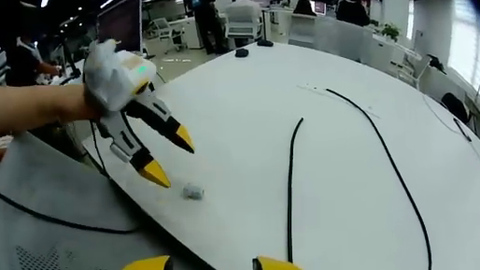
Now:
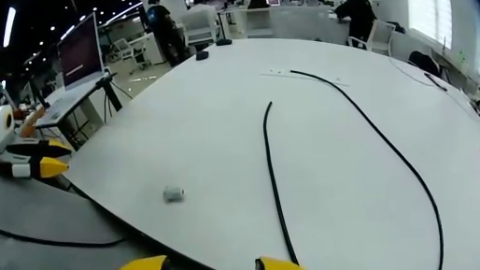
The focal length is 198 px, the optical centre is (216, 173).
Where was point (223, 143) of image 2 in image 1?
[249, 150]
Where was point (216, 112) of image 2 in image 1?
[247, 117]
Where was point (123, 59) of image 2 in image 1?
[160, 38]
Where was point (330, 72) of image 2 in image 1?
[363, 98]
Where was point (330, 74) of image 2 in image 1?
[363, 100]
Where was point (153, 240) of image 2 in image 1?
[169, 234]
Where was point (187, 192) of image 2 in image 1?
[207, 192]
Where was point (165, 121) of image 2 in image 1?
[196, 115]
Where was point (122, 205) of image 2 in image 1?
[142, 190]
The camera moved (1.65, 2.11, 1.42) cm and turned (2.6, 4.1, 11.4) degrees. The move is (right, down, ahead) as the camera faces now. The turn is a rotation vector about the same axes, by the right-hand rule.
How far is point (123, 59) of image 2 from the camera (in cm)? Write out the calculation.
In image 1: (160, 38)
Lens distortion: too large to triangulate
Estimated depth ≈ 393.5 cm
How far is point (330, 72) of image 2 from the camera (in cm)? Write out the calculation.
In image 1: (363, 98)
Lens distortion: too large to triangulate
Estimated depth ≈ 52.2 cm
